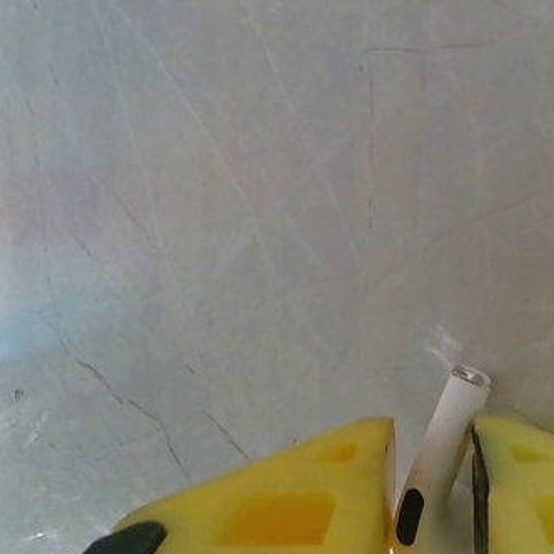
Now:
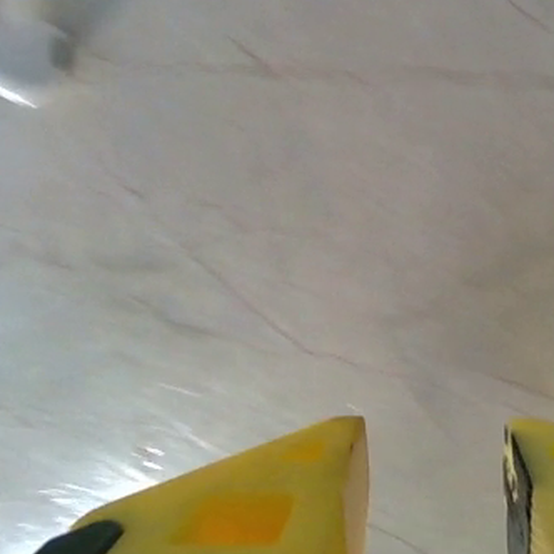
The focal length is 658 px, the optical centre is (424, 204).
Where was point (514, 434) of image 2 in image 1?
on the gripper
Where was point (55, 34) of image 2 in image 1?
out of view
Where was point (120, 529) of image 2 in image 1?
on the gripper
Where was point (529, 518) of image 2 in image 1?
on the gripper
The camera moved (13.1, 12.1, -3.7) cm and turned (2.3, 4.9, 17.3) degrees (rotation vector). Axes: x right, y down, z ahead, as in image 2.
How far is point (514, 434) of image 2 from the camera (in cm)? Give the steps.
In image 1: it moves with the camera, so can't triangulate
Depth ≈ 8.3 cm
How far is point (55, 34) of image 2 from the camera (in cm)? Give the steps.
In image 1: out of view, so can't triangulate
Depth ≈ 12.6 cm
